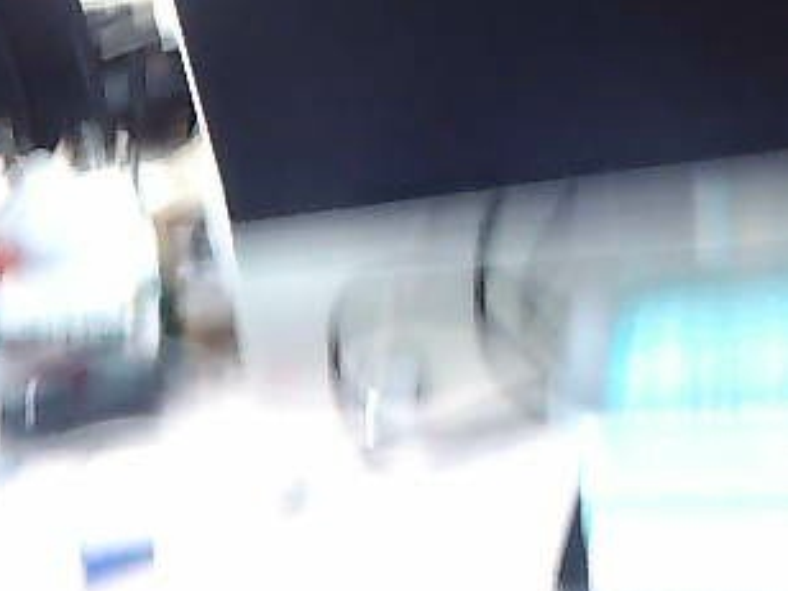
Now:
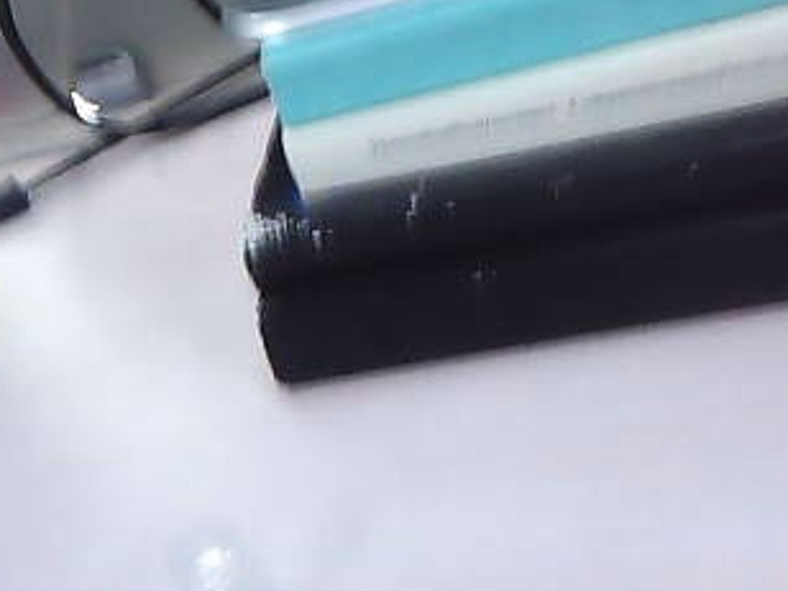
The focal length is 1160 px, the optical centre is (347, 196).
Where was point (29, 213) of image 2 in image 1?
[315, 496]
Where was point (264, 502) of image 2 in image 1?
out of view
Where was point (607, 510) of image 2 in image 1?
out of view
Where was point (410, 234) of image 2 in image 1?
out of view
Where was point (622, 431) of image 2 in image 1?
out of view
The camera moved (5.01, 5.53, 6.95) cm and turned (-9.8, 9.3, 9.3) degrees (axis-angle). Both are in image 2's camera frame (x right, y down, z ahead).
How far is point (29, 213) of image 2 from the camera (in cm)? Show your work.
Same point in image 1: (315, 496)
Lens distortion: small
Corrected for the turn = (315, 496) rotated by (9.8, -9.3, -9.3) degrees = (161, 311)
Parallax in x = 161 - 29 = 132 px
Pixels from centre = 161 - 347 = -186 px
Depth = (focal length * move right - pixels from centre * move ahead) / parallax = (1160 * 5.01 - (-186) * 6.95) / 132 = (5811.6 - (-1292.7)) / 132 = 7104.3 / 132 = 53.8 cm
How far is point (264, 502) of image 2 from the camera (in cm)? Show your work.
Same point in image 1: out of view, so can't triangulate
Estimated depth: about 33.1 cm
